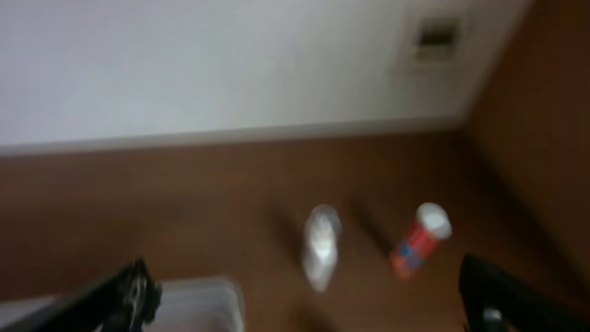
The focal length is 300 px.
The sideways correction needed to align the end effector with the white cap is 17.7 cm right.
The remaining forward travel before the fingers are even with the white cap is 25.3 cm.
